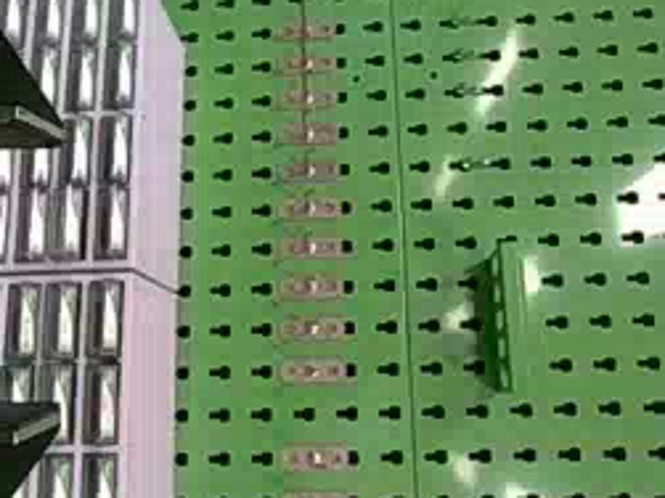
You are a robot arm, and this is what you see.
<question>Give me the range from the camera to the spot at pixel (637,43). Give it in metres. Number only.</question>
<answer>0.756</answer>
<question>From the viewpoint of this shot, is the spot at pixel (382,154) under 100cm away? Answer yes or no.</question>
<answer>Yes</answer>
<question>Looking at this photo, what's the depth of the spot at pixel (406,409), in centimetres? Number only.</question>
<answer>65.7</answer>
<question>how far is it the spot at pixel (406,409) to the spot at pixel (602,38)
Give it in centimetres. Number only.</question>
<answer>53.5</answer>
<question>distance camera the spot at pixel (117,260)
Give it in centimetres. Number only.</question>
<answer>54.9</answer>
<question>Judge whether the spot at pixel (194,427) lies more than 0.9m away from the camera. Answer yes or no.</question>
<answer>No</answer>
